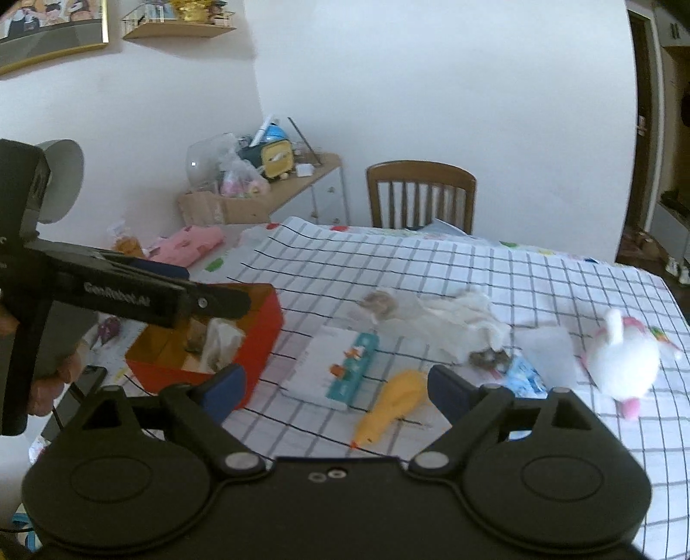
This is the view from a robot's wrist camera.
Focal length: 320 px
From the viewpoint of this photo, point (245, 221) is 88 cm away.
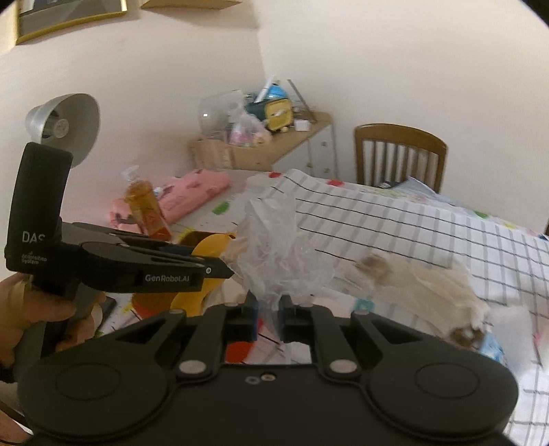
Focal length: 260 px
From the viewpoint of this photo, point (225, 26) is 86 cm away.
